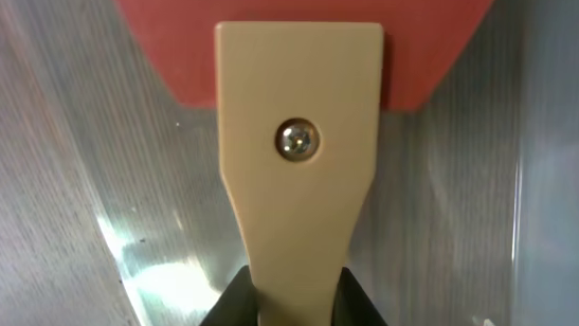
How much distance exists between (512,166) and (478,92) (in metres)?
0.032

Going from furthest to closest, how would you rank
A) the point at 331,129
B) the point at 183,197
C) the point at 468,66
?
the point at 183,197 → the point at 468,66 → the point at 331,129

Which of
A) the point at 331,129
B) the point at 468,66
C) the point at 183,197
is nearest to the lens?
the point at 331,129

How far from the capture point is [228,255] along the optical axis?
144mm

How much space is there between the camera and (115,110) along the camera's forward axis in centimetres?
12.5

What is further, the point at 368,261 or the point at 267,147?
the point at 368,261

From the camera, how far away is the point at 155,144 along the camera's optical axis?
12.9 centimetres

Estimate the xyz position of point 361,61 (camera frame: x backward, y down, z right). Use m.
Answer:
(-0.064, -0.019, 0.014)

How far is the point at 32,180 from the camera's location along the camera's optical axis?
138mm

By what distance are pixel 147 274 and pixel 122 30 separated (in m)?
0.100

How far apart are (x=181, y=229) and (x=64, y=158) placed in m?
0.053

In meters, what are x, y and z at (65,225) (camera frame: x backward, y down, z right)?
(-0.145, 0.026, -0.094)

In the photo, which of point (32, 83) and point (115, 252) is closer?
point (32, 83)

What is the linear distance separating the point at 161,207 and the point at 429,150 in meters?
0.105

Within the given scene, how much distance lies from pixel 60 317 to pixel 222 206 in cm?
10.2

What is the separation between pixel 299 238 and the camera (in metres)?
0.076

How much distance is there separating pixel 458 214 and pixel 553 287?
0.055 meters

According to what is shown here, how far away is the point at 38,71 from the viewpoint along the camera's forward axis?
0.400 ft

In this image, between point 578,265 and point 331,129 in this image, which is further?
point 578,265

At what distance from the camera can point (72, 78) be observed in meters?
0.122

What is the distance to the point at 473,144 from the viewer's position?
0.122 metres

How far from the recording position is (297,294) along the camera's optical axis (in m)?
0.081

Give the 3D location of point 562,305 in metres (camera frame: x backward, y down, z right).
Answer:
(-0.143, 0.060, 0.115)
